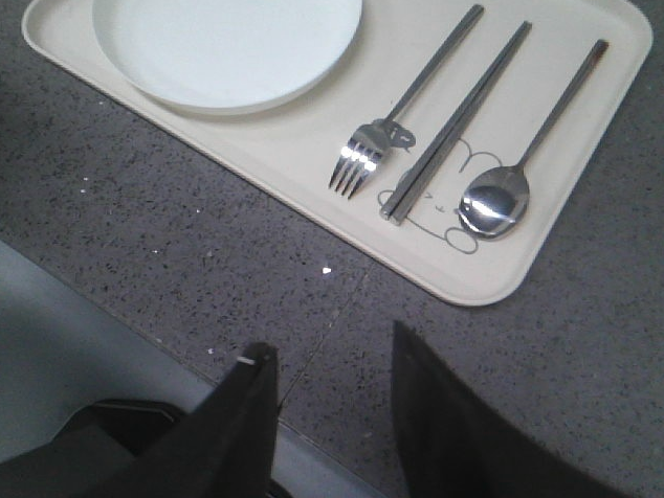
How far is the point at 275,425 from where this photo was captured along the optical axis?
10.8cm

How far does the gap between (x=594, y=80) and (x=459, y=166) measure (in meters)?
0.120

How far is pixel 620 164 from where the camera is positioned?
0.333 meters

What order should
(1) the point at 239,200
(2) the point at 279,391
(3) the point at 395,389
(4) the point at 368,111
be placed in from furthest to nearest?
(4) the point at 368,111
(1) the point at 239,200
(2) the point at 279,391
(3) the point at 395,389

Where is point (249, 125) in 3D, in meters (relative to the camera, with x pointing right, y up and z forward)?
(-0.054, 0.082, 0.337)

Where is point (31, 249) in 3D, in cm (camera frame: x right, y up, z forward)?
(-17.7, 0.0, 30.6)

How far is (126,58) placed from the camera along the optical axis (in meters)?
0.350

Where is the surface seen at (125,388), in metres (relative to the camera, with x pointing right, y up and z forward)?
(-0.399, -0.269, 1.005)

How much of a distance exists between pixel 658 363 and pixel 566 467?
0.871 feet

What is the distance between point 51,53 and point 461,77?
283 mm

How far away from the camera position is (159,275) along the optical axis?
30.1 centimetres

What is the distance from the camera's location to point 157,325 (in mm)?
290

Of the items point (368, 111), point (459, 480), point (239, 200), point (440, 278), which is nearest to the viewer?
point (459, 480)

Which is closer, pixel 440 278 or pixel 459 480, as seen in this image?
pixel 459 480

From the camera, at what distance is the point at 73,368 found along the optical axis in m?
1.018

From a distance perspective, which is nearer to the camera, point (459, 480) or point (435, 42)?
point (459, 480)

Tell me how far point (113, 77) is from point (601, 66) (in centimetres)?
33.6

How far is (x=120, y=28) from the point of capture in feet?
1.181

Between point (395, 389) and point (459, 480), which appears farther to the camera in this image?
point (395, 389)

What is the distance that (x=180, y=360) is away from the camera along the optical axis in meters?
0.284

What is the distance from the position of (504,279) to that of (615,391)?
80 mm

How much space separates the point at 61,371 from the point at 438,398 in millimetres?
1097

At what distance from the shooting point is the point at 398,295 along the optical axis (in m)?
0.299
